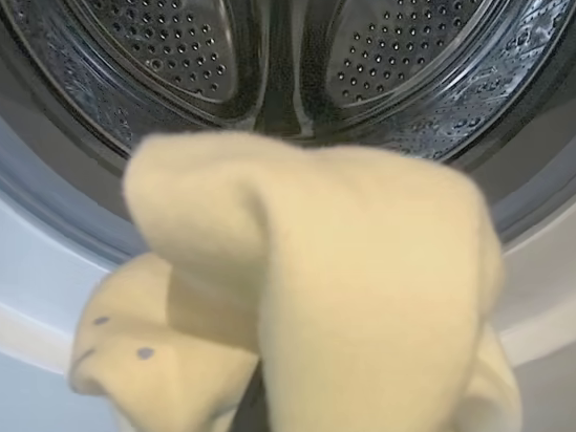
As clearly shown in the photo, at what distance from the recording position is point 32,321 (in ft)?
0.961

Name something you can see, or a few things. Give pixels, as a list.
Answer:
- cream garment [311, 309]

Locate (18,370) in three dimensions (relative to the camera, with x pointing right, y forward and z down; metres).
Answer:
(-0.153, 0.296, 0.089)

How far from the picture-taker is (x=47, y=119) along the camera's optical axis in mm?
255

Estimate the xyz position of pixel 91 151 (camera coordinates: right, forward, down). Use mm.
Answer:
(-101, 277, -33)

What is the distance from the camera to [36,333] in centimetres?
29.4

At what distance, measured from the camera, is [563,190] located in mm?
239

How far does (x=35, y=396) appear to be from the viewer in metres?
0.313

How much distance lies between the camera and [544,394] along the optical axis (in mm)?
317

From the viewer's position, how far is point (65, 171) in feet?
0.809

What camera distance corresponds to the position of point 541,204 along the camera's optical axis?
24.5 centimetres
